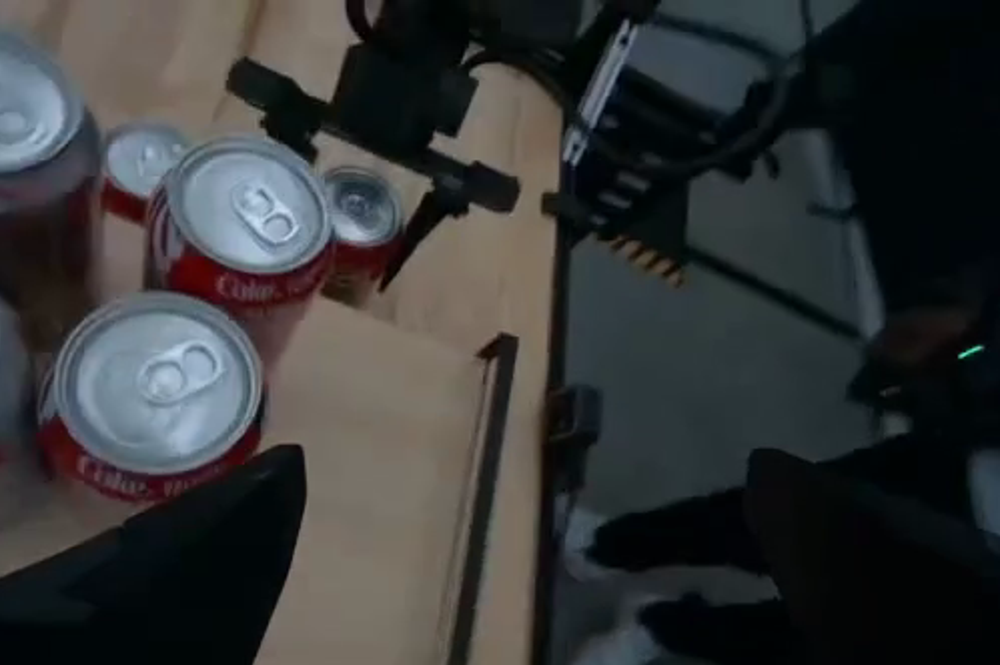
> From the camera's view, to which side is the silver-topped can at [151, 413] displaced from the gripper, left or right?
Left
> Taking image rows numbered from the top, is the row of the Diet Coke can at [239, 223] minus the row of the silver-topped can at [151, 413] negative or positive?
Negative
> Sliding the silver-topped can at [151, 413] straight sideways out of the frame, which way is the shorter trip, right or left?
Left
